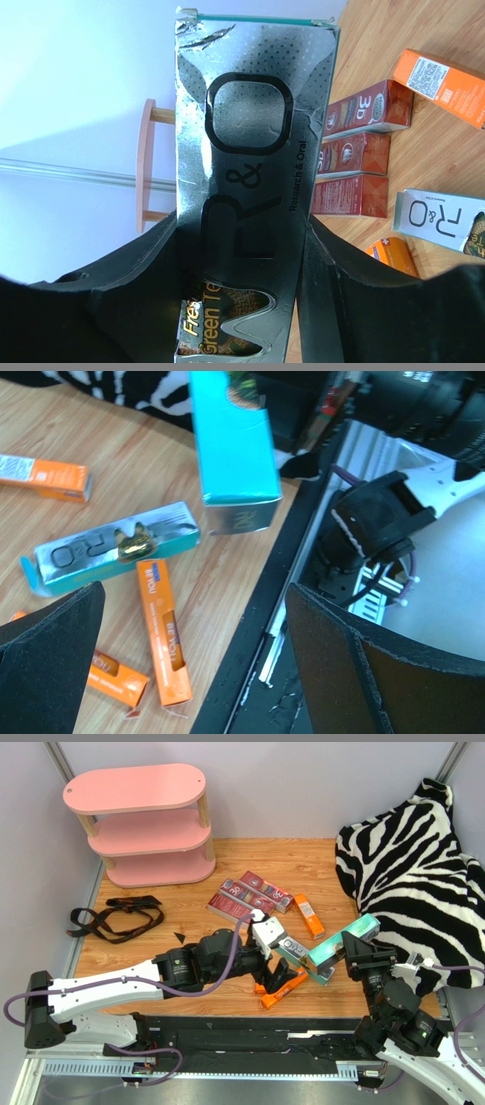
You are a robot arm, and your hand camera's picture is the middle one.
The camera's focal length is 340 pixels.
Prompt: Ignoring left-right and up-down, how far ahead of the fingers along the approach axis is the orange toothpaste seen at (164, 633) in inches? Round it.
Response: 3 in

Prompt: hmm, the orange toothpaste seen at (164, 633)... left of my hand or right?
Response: left

